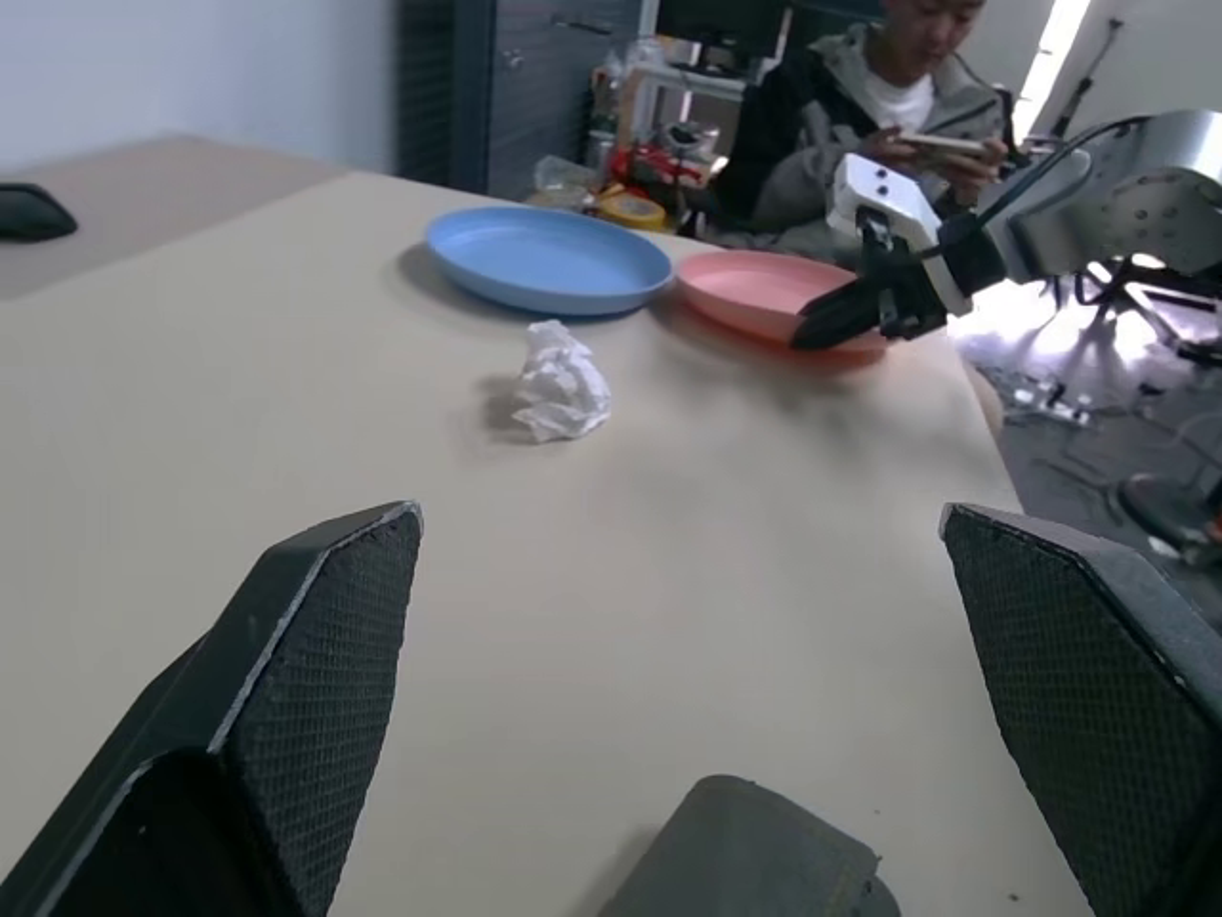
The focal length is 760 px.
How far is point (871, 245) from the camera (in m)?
0.442
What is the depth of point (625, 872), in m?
0.209
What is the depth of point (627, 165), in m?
1.433
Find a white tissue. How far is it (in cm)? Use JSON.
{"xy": [562, 386], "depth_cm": 38.7}
